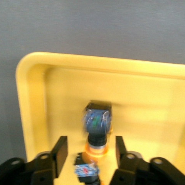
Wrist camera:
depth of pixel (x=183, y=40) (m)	0.184
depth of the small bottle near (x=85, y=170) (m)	0.240
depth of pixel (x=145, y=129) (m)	0.232
